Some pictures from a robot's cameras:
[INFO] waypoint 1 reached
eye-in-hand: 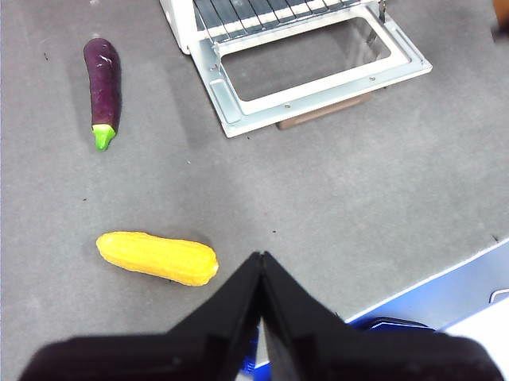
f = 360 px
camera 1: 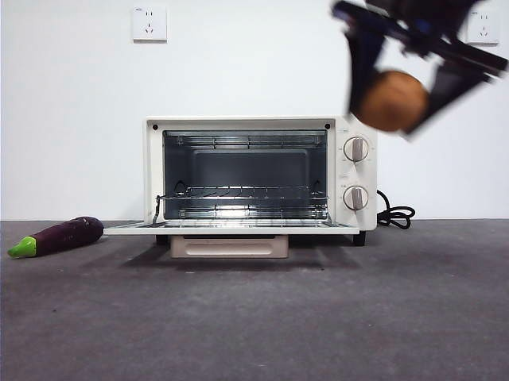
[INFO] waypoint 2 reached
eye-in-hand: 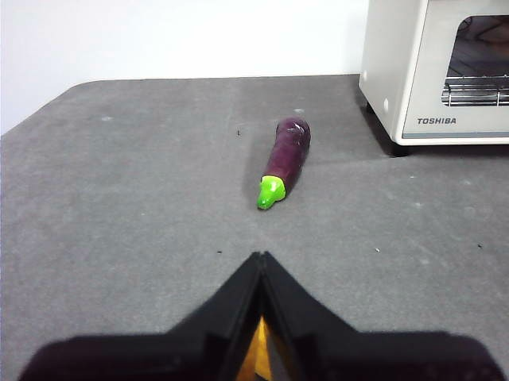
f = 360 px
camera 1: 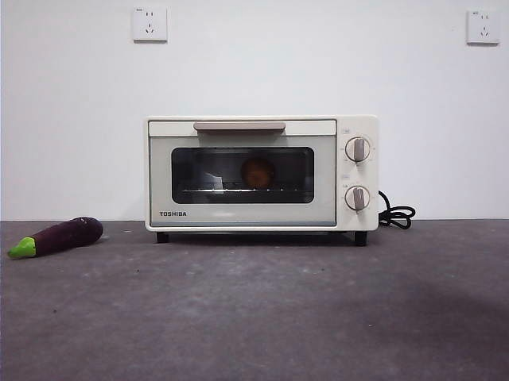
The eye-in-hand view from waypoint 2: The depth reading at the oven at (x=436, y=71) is 364 mm.
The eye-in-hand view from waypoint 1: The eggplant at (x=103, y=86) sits 478 mm from the camera.
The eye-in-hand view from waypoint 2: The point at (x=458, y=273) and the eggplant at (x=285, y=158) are 192 mm apart.
